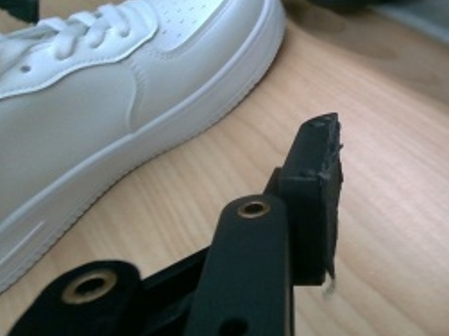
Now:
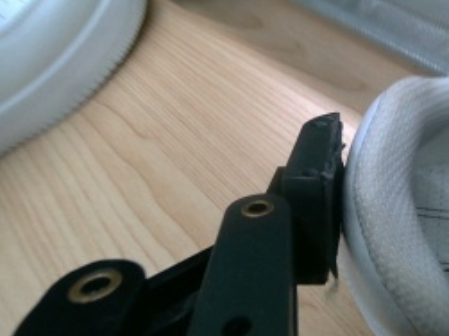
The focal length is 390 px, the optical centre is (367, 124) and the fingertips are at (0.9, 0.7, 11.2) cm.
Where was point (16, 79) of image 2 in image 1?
[179, 91]
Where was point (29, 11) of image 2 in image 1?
[201, 32]
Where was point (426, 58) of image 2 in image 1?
out of view
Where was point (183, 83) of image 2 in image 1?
[320, 106]
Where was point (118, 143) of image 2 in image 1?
[258, 158]
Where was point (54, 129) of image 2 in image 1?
[194, 140]
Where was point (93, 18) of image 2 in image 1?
[246, 42]
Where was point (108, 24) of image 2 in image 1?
[256, 47]
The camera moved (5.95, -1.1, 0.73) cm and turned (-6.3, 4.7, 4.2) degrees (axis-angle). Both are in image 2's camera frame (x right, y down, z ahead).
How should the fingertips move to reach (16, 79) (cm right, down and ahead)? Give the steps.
Match in image 1: (179, 91)
Lens distortion: small
With the camera's turn undone = (179, 91) rotated by (6.3, -4.7, -4.2) degrees = (131, 61)
Shift in x = 131 - 16 = 115 px
Pixels from centre = 131 - 367 = -236 px
Depth = (focal length * move right - pixels from centre * move ahead) / shift = (390 * 5.95 - (-236) * 0.73) / 115 = (2320.5 - (-172.28)) / 115 = 2492.78 / 115 = 21.7 cm
Right of the camera ~ -19.7 cm
Down from the camera ~ -2.5 cm
From the fingertips = (right, down, depth) - fingertips = (-19.7, -2.5, 21.7) - (0.9, 0.7, 11.2) = (-20.6, -3.2, 10.5) cm
Would the fingertips close on that exact spot? no
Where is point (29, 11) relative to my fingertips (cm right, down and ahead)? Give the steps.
Match in image 1: (201, 32)
Lens distortion: small
With the camera's turn undone = (201, 32) rotated by (6.3, -4.7, -4.2) degrees = (147, -5)
Shift in x = 147 - 29 = 118 px
Pixels from centre = 147 - 367 = -220 px
Depth = (focal length * move right - pixels from centre * move ahead) / shift = (390 * 5.95 - (-220) * 0.73) / 118 = (2320.5 - (-160.6)) / 118 = 2481.1 / 118 = 21.0 cm
Right of the camera ~ -18.4 cm
Down from the camera ~ -6.2 cm
From the fingertips = (right, down, depth) - fingertips = (-18.4, -6.2, 21.0) - (0.9, 0.7, 11.2) = (-19.3, -6.9, 9.8) cm
Would the fingertips close on that exact spot? no
